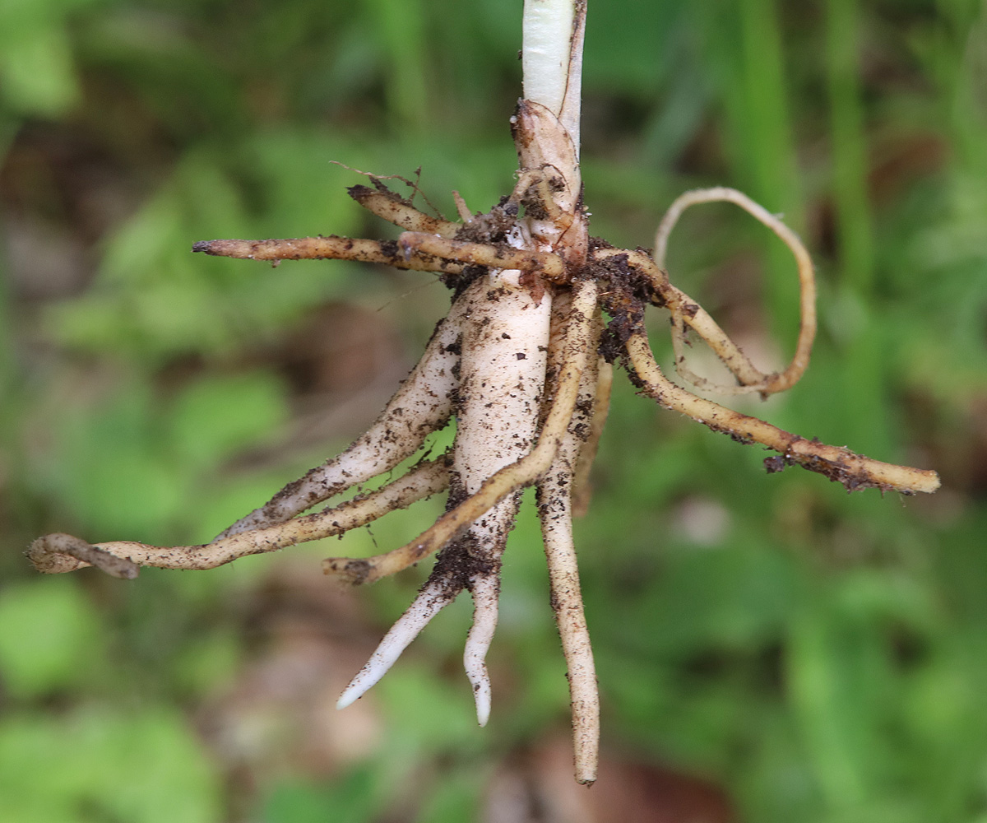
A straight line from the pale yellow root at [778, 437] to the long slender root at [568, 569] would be 23 mm long.
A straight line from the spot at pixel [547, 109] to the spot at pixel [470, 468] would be 33 mm long.
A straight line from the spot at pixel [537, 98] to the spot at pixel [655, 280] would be 21 mm long.
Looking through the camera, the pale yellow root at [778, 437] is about 129 mm away.
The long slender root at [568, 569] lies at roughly 133 mm from the camera.
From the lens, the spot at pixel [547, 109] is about 130 mm away.
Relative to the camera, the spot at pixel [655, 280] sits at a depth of 138 mm.
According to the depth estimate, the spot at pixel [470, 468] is 133 mm from the camera.
